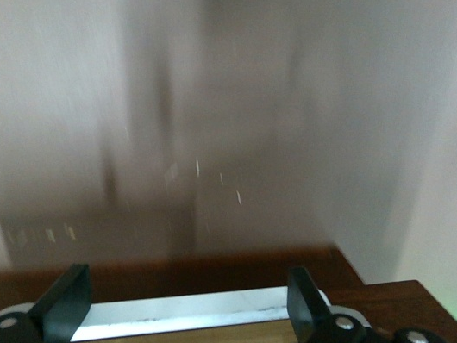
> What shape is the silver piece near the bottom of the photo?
It is a long, straight, flat bar.
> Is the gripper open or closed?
It's open.
> Is the spot near column 181, row 314 positioned less than 6.4 cm from the arm's fingertips?
yep
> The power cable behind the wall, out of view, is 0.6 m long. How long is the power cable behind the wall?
0.6 m
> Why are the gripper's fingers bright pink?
They aren't pink; they're black.
